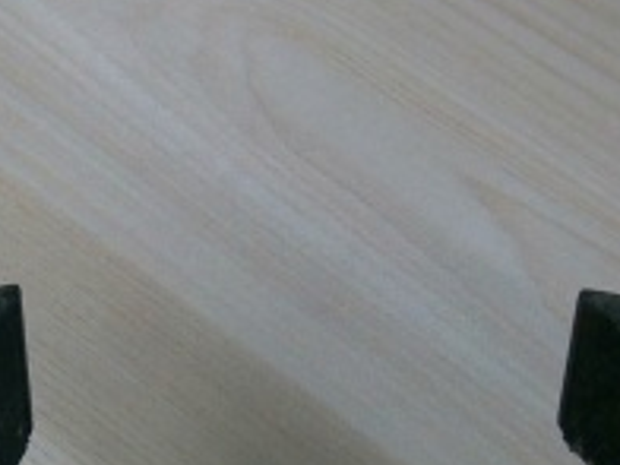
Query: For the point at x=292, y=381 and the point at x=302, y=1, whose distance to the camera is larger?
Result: the point at x=302, y=1
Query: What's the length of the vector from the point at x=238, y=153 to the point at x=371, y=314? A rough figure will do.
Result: 5 cm
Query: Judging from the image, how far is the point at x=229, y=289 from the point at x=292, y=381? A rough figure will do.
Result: 3 cm
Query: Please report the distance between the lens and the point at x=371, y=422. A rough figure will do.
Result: 16 cm
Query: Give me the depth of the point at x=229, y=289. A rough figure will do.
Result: 17 cm
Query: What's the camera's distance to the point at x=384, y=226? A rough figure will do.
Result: 18 cm
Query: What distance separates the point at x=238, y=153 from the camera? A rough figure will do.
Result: 18 cm
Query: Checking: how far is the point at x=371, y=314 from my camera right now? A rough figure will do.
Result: 17 cm
